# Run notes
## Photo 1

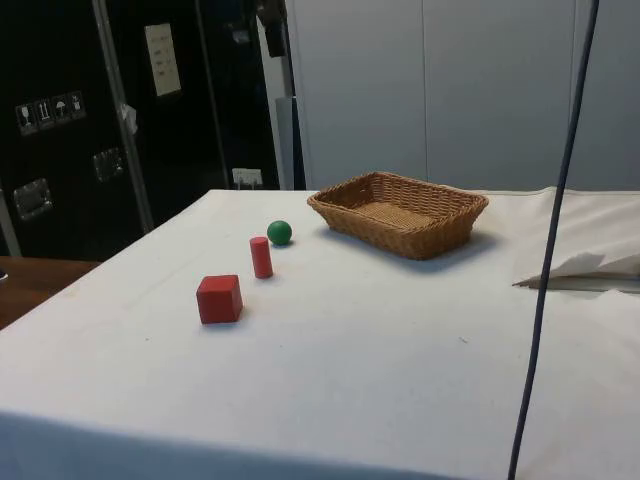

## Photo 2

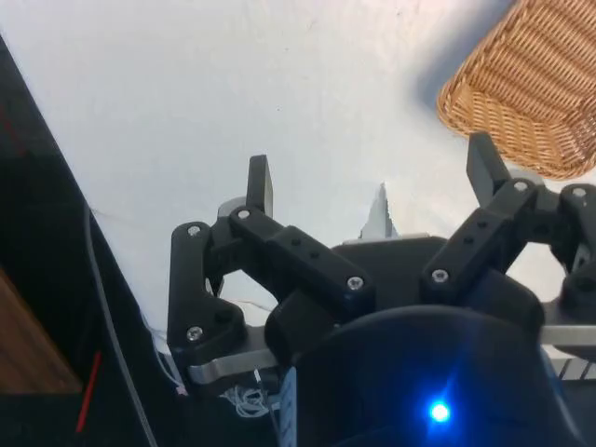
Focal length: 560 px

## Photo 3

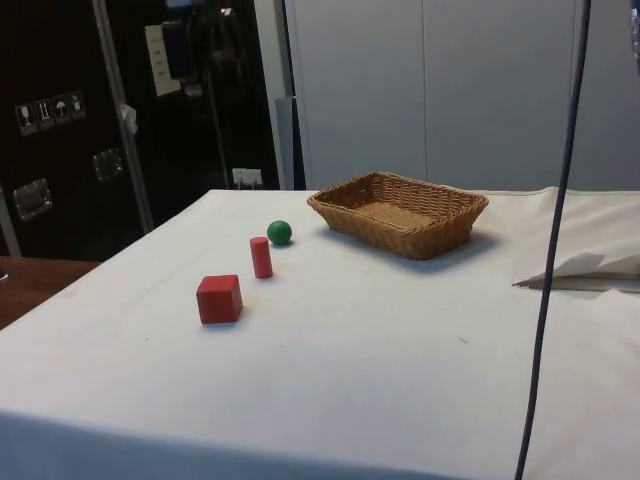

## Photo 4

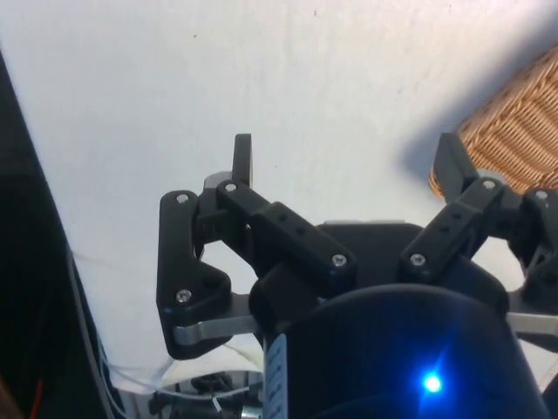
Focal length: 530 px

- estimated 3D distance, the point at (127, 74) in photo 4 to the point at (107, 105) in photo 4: 4.2 cm
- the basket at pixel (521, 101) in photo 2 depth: 59.3 cm
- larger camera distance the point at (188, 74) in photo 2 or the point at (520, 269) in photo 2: the point at (520, 269) in photo 2
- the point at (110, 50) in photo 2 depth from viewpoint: 56.7 cm
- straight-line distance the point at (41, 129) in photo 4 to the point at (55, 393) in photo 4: 70.4 cm
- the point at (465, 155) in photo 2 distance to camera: 66.1 cm
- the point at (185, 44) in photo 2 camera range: 56.2 cm
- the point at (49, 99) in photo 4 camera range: 53.3 cm
